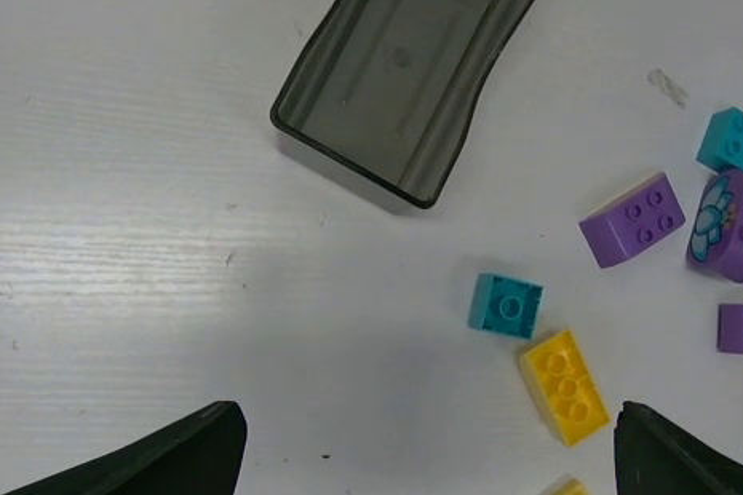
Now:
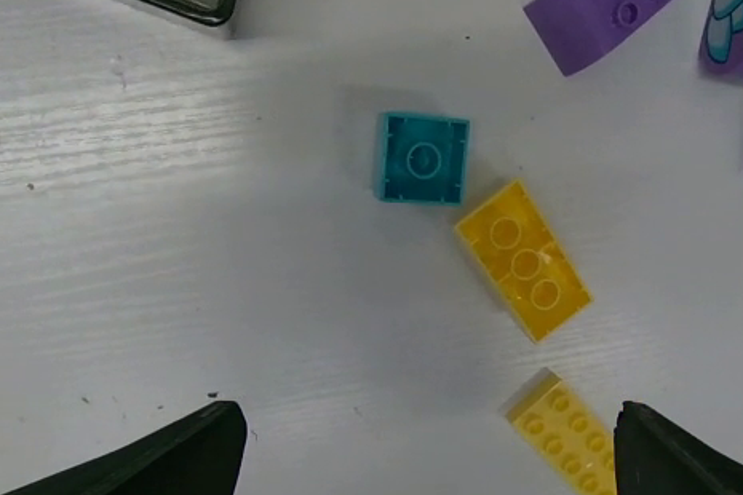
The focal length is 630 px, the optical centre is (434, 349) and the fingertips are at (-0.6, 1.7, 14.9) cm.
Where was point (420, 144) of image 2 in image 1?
[510, 297]
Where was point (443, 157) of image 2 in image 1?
[523, 307]
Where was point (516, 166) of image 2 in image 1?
[566, 324]
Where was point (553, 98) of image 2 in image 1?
[594, 282]
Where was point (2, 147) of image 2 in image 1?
[234, 259]
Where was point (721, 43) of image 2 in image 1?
[701, 250]
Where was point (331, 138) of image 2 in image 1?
[449, 285]
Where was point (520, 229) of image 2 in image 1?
[567, 362]
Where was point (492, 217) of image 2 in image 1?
[550, 352]
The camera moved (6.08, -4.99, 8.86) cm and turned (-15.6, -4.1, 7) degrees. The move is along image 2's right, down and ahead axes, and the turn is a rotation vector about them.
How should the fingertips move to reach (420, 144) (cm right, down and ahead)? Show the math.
In image 1: (510, 297)
Lens distortion: small
Without the rotation = (510, 297) rotated by (15.6, 4.1, -7) degrees = (544, 102)
Disparity in x = 544 - 420 = 124 px
Pixels from centre = 544 - 434 = 110 px
Depth = (focal length * move right - pixels from centre * move ahead) / disparity = (630 * 6.08 - 110 * 8.86) / 124 = (3830.4 - 974.6) / 124 = 2855.8 / 124 = 23.0 cm
Right of the camera = (x - centre x) * depth / focal length = (420 - 434) * 23.0 / 630 = -0.5 cm
Down from the camera = (y - centre y) * depth / focal length = (144 - 349) * 23.0 / 630 = -7.5 cm
Offset = (right, down, depth) - fingertips = (-0.5, -7.5, 23.0) - (-0.6, 1.7, 14.9) = (0.1, -9.2, 8.1) cm
Is that point where the fingertips would close? no
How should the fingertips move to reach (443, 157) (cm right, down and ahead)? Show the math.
In image 1: (523, 307)
Lens distortion: small
Without the rotation = (523, 307) rotated by (15.6, 4.1, -7) degrees = (559, 111)
Disparity in x = 559 - 443 = 116 px
Pixels from centre = 559 - 434 = 125 px
Depth = (focal length * move right - pixels from centre * move ahead) / disparity = (630 * 6.08 - 125 * 8.86) / 116 = (3830.4 - 1107.5) / 116 = 2722.9 / 116 = 23.5 cm
Right of the camera = (x - centre x) * depth / focal length = (443 - 434) * 23.5 / 630 = 0.3 cm
Down from the camera = (y - centre y) * depth / focal length = (157 - 349) * 23.5 / 630 = -7.2 cm
Offset = (right, down, depth) - fingertips = (0.3, -7.2, 23.5) - (-0.6, 1.7, 14.9) = (0.9, -8.9, 8.6) cm
Is that point where the fingertips would close? no
